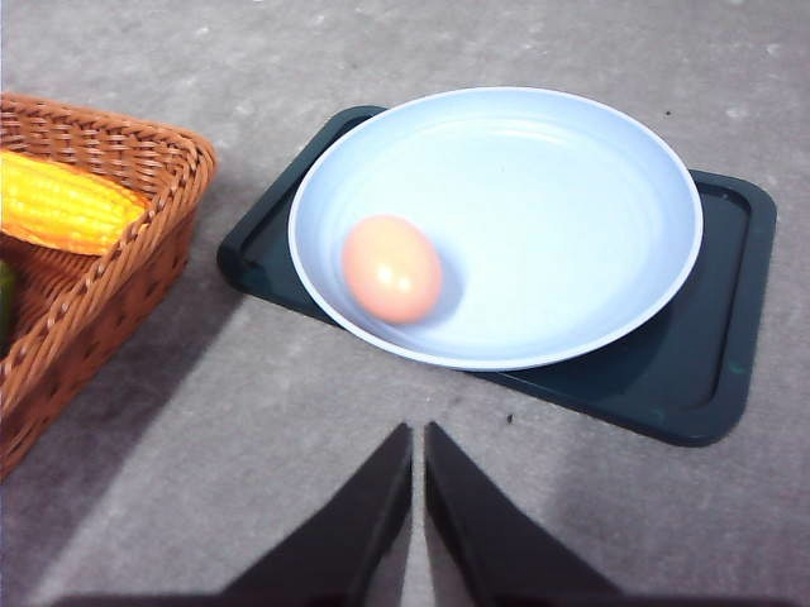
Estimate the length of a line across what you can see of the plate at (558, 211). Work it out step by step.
Real size ~ 19.2 cm
Edge pixels: (287, 228), (701, 228)
Size in the image = 701 - 287 = 414 px
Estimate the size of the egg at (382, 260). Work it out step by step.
Real size ~ 5.1 cm
Edge pixels: (352, 230), (432, 309)
Size in the image = sqrt((432 - 352)**2 + (309 - 230)**2) = 112 px
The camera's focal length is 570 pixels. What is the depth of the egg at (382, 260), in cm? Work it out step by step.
Distance from the camera = focal length * real size / size in the image = 570 * 5.1 / 112 = 26.0 cm
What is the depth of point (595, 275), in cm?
27.7
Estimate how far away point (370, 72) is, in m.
0.42
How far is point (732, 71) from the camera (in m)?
0.38
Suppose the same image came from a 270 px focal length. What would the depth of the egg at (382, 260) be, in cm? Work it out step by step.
Distance from the camera = focal length * real size / size in the image = 270 * 5.1 / 112 = 12.3 cm
